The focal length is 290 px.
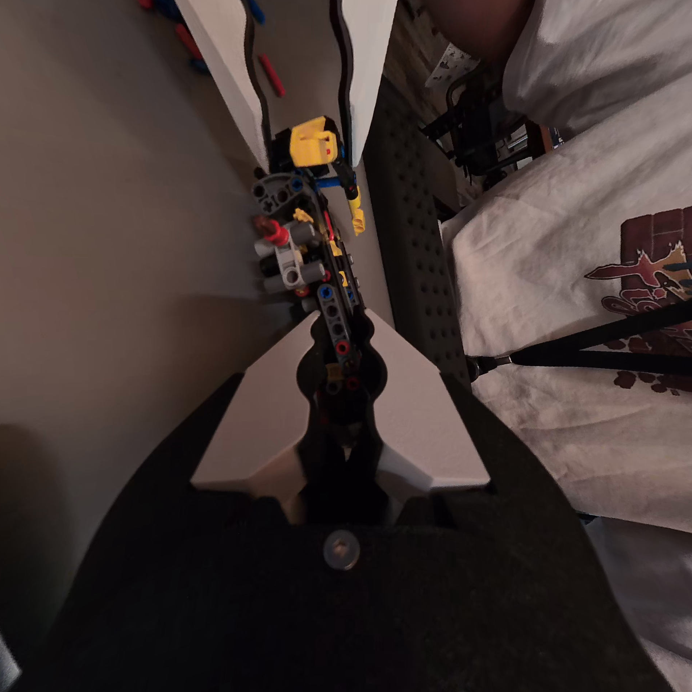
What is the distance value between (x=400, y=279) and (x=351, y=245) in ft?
0.177

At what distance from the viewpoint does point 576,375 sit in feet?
0.880

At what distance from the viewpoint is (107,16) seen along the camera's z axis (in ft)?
0.423

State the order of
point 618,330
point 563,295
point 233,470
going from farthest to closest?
1. point 563,295
2. point 618,330
3. point 233,470

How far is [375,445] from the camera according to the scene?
73mm

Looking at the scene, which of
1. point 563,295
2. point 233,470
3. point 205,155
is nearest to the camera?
point 233,470

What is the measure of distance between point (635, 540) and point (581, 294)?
0.224m

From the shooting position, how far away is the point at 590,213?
0.266m

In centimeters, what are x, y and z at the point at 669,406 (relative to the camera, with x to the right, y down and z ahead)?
(25.5, 4.8, 23.0)

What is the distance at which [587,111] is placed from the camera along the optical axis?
0.296 meters

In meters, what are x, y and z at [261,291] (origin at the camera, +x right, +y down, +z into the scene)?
(-0.047, -0.031, 0.163)

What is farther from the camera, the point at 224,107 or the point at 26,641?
the point at 224,107

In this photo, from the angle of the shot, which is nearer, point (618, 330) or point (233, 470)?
point (233, 470)

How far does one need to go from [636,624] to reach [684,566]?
58 mm

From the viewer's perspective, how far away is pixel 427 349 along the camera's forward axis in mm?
252

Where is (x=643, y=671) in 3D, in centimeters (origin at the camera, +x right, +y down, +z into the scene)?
(4.2, 4.6, 4.1)

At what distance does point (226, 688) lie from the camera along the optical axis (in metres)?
0.037

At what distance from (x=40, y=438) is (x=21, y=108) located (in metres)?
0.115

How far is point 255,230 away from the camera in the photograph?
0.548 feet

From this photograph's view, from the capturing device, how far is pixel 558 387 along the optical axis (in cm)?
27.7

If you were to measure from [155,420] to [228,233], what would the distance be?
0.098m

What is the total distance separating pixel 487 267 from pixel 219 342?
0.964ft

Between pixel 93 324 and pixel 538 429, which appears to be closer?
pixel 93 324
